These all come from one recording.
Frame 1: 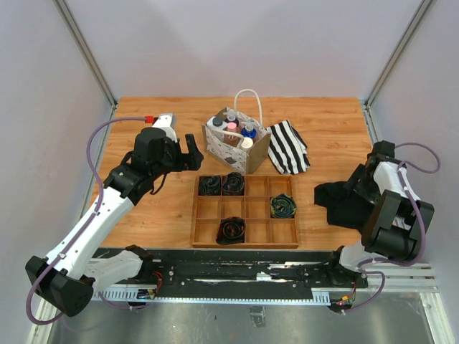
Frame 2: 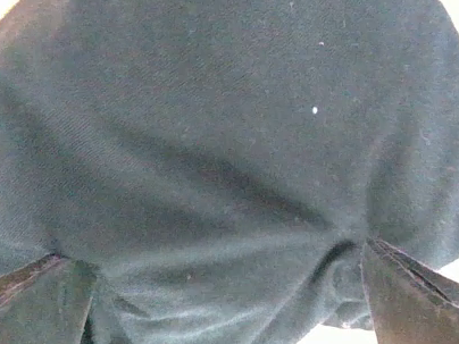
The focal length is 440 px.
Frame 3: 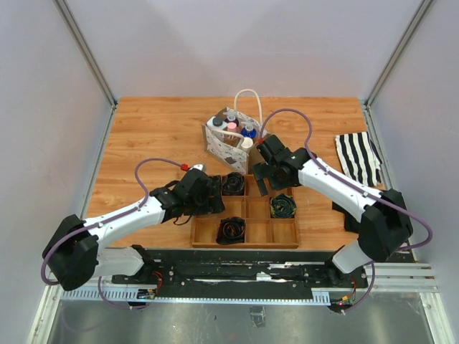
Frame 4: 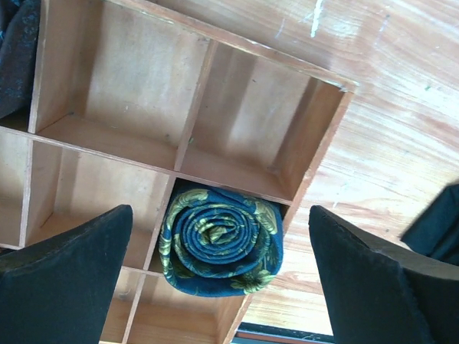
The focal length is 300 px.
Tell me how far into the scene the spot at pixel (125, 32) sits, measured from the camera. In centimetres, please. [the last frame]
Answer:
19.1
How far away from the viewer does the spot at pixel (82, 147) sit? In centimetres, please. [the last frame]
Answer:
17.7
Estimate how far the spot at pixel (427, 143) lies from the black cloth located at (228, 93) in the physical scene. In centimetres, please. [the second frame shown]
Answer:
8.5
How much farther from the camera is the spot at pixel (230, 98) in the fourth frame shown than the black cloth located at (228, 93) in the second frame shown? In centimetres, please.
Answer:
7.3
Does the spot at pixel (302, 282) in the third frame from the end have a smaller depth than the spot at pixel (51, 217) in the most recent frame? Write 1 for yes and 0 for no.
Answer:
1
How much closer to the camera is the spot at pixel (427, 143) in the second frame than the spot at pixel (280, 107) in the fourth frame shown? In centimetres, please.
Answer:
5.0
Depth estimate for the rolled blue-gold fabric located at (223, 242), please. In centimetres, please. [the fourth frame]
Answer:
22.2
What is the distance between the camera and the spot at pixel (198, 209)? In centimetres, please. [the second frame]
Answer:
15.1
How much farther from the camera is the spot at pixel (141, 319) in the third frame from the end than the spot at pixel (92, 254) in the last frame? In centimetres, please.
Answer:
5.2
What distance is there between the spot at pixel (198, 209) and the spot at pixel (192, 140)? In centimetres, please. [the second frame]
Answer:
2.4
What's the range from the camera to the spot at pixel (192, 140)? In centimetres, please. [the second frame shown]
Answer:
14.5
